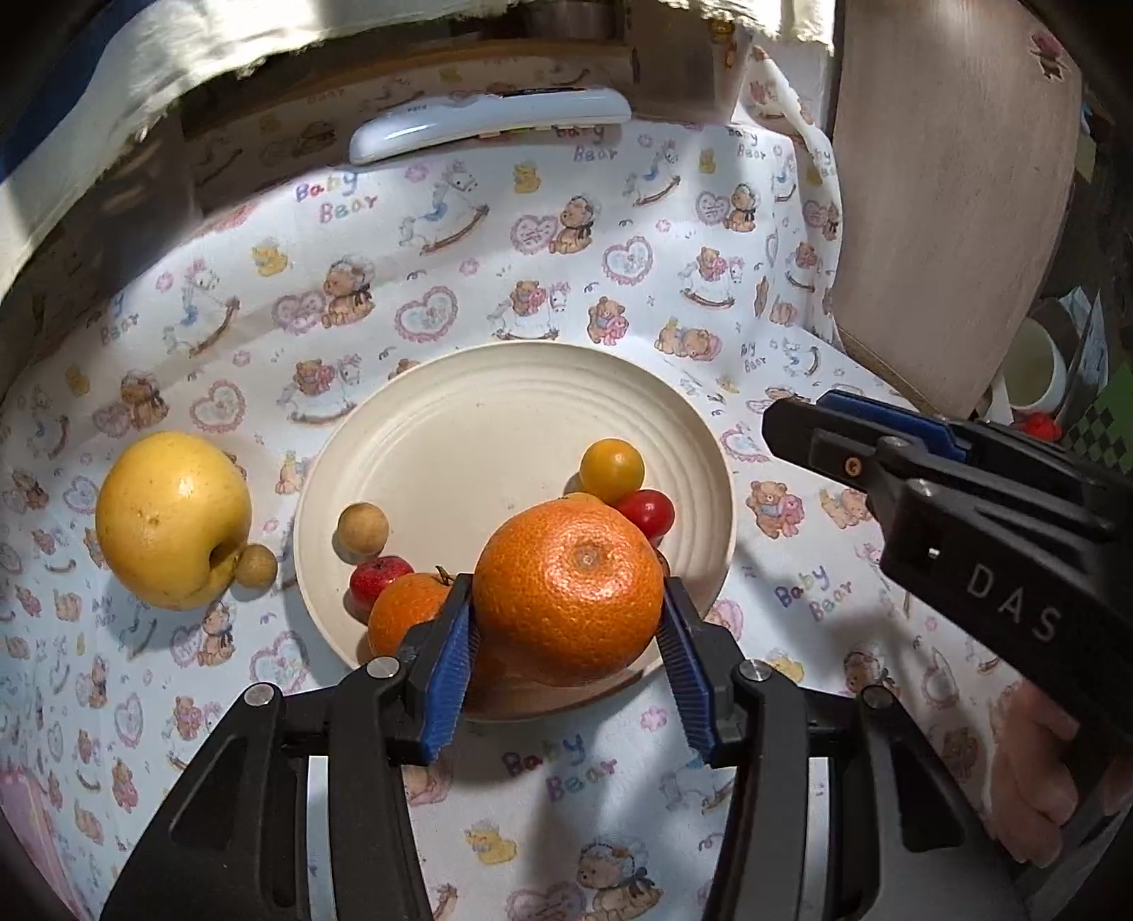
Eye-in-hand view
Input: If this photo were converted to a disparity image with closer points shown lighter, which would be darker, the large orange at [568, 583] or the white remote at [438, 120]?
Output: The white remote
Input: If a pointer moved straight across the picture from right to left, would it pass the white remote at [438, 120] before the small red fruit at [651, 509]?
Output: No
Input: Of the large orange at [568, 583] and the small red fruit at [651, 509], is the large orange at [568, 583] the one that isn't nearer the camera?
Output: No
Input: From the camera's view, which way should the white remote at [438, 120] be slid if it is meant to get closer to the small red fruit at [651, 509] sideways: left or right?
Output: Right
